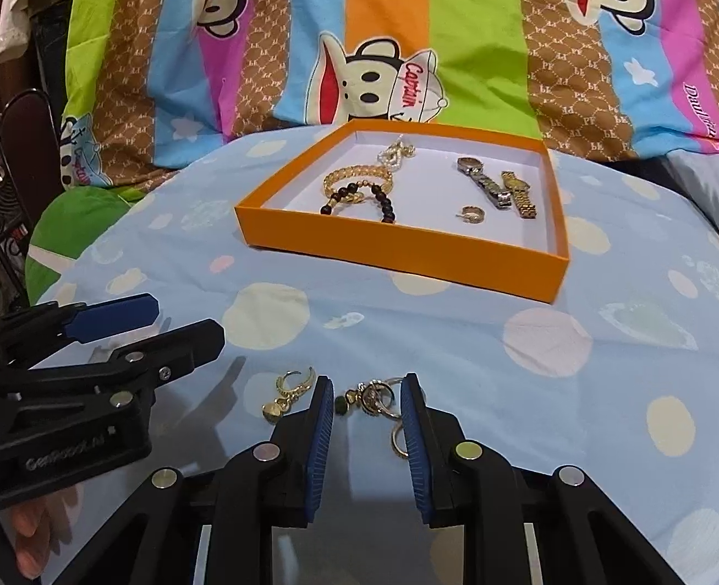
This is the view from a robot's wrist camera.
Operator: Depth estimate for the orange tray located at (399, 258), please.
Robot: About 190 mm
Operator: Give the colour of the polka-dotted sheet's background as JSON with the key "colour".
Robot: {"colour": "light blue"}
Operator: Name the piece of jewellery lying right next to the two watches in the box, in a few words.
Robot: A small ring
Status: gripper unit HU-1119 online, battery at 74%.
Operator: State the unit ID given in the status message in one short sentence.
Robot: The unit ID is HU-1119.
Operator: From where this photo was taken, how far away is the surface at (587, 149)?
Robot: About 360 mm
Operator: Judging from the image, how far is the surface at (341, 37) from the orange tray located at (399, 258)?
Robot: About 430 mm
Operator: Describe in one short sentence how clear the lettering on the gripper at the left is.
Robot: The lettering on the left gripper is faint and hard to read.
